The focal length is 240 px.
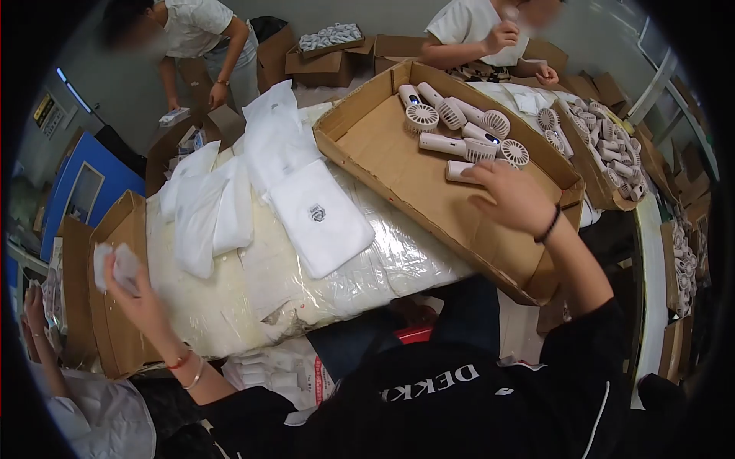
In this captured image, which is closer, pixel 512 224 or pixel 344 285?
pixel 512 224

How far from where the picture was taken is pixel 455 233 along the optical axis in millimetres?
356

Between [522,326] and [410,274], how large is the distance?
104.2 centimetres

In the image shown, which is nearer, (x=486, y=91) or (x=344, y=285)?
(x=344, y=285)

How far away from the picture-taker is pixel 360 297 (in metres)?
0.349

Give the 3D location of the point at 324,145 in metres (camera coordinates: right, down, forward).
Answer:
(-0.070, -0.158, 0.365)

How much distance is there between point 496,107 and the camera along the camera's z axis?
1.193 feet

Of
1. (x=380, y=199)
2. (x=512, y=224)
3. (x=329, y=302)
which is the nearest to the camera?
(x=512, y=224)

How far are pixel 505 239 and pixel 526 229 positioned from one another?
13.9 centimetres

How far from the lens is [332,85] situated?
1589 mm

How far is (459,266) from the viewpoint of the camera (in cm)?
34.7

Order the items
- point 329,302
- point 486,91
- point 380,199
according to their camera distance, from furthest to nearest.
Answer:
point 486,91 > point 380,199 > point 329,302

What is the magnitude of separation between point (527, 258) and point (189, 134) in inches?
59.74

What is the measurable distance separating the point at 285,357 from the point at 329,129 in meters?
0.953

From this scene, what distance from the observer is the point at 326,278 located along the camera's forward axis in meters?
0.354

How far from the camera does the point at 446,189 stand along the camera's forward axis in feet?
1.250

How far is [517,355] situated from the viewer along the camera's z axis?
92.2 centimetres

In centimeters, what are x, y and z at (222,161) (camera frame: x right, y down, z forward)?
(-33.8, -18.7, 45.5)

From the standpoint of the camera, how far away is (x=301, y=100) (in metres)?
1.619

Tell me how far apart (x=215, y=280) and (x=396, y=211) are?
345 millimetres

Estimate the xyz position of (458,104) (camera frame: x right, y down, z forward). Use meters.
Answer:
(0.187, -0.276, 0.392)

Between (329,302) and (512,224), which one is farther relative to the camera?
(329,302)

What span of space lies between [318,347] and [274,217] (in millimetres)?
349
